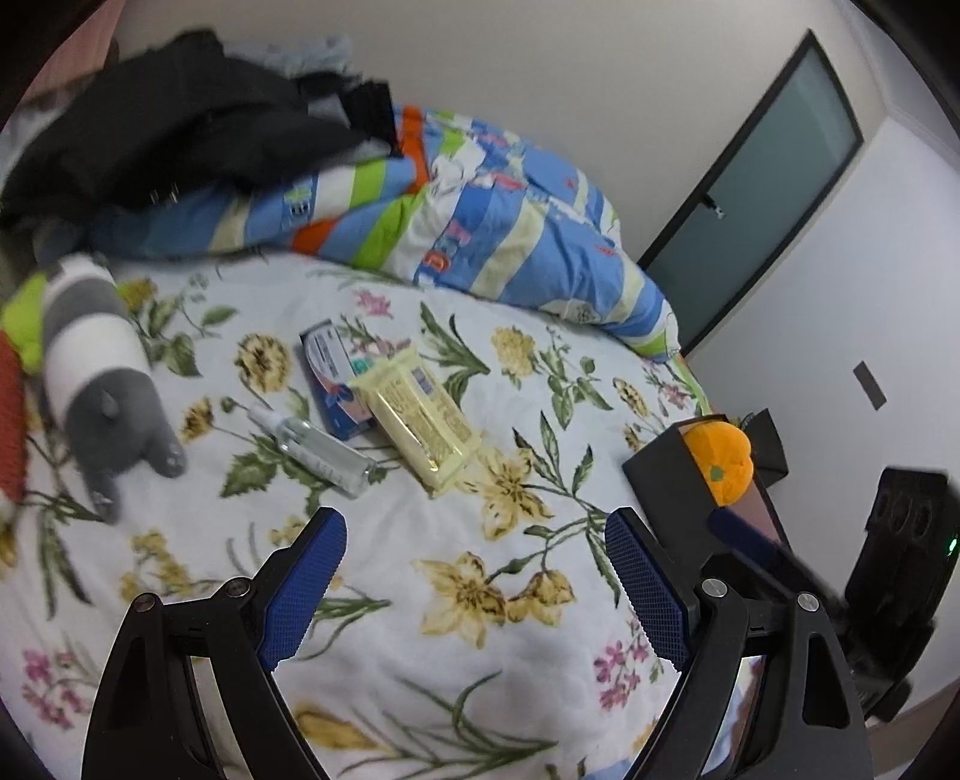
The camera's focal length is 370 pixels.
Which is the closer of the two, the blue flat box @ x=333, y=375 or the striped blue quilt @ x=480, y=204? the blue flat box
How long would the pale yellow wipes pack @ x=420, y=417 be if I held it up to a ruler? 147 mm
Tell me how far into the scene the black box @ x=672, y=474 sits, measured from the camera. 443 mm
Please tell me whether the orange plush @ x=720, y=459 or the pale yellow wipes pack @ x=420, y=417 is farther from the camera. the orange plush
